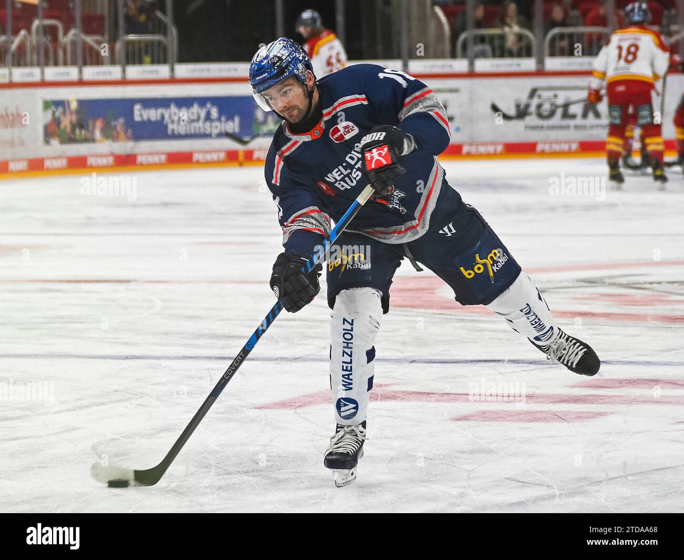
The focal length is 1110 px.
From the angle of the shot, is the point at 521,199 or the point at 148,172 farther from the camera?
the point at 148,172

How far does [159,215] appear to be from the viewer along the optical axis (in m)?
9.50

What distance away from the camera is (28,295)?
6.13 metres

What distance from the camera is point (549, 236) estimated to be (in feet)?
26.5

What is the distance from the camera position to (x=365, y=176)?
10.2 ft

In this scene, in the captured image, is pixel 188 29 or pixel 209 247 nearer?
pixel 209 247

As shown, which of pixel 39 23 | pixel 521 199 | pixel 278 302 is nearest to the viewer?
pixel 278 302

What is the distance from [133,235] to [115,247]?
589 mm

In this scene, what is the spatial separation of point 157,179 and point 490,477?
9938 millimetres

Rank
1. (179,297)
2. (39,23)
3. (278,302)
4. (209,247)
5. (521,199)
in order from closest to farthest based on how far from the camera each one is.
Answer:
1. (278,302)
2. (179,297)
3. (209,247)
4. (521,199)
5. (39,23)

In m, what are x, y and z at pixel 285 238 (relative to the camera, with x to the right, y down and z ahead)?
(-0.16, -0.12, 3.24)

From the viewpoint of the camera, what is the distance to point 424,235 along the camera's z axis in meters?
3.40

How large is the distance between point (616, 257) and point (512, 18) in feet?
26.5

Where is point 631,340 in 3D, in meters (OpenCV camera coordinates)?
(1.25, 0.26, 4.82)

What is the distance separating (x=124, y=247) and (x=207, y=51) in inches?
276

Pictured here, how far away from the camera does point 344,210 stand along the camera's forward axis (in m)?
3.43

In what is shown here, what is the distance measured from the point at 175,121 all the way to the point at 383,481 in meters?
11.5

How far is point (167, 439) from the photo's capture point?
354cm

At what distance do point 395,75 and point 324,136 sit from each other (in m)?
0.31

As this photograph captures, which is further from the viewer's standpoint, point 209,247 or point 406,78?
point 209,247

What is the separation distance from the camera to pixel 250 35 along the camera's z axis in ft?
47.4

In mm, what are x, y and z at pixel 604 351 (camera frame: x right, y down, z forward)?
(1099, 298, 4652)

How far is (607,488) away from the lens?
2.96 m
